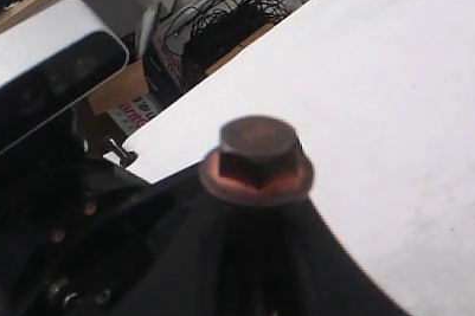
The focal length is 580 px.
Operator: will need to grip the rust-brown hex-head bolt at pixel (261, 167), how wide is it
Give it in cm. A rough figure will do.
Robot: 2 centimeters
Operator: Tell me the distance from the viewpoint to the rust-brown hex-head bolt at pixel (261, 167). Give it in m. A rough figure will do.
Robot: 0.10 meters
